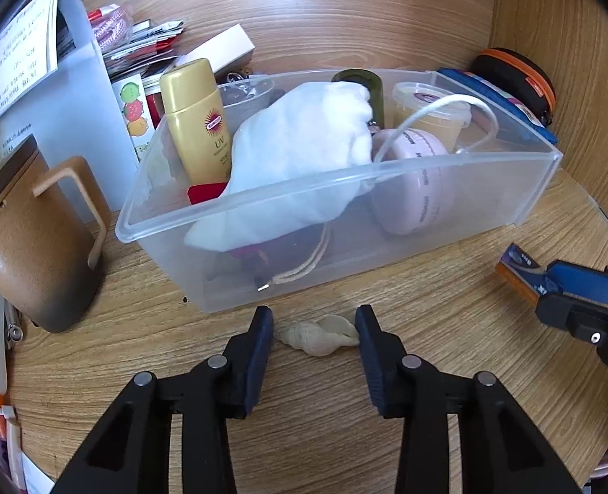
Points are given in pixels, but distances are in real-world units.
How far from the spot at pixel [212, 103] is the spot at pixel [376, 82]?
11.7 cm.
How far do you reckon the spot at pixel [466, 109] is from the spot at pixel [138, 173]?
22.6 cm.
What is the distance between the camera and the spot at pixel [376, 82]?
15.7 cm.
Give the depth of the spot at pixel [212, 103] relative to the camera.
13.3 cm.
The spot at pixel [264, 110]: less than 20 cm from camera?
Yep.
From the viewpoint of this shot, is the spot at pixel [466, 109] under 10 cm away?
Nope.
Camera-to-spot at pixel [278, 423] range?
9.6 cm.
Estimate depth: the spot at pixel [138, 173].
9.4 cm.
